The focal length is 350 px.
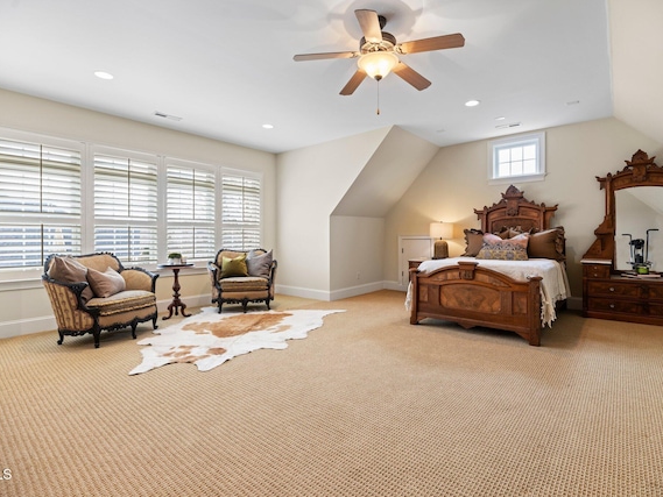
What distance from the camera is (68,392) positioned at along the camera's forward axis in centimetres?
261

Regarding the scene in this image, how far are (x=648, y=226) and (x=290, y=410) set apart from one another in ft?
17.6

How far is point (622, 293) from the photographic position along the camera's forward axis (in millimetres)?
4327

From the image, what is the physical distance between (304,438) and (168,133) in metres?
5.09

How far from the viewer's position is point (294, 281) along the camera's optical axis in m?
6.74

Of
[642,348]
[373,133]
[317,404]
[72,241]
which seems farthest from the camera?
[373,133]

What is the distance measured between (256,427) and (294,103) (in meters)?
3.66

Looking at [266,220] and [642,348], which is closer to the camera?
[642,348]

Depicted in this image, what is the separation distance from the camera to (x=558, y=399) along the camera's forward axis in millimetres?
2307

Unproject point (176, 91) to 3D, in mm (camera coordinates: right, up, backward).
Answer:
(-1760, 1794, -4046)

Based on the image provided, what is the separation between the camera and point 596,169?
5.00 metres

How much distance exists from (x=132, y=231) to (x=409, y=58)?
4319 millimetres

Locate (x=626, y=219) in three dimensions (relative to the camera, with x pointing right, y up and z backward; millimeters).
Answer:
(4166, 412, -4739)

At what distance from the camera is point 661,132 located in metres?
4.00

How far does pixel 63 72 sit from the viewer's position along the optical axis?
363 cm

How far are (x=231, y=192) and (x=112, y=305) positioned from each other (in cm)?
307

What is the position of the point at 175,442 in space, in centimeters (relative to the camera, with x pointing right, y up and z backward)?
(-85, -107, -195)

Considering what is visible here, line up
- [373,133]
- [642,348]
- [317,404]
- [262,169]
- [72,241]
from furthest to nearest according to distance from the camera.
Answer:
[262,169] → [373,133] → [72,241] → [642,348] → [317,404]

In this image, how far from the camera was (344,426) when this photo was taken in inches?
80.8

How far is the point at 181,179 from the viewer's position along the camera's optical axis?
5639 millimetres

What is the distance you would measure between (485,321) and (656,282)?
7.71 ft

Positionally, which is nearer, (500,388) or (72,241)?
(500,388)

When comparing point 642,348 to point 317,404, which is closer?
point 317,404
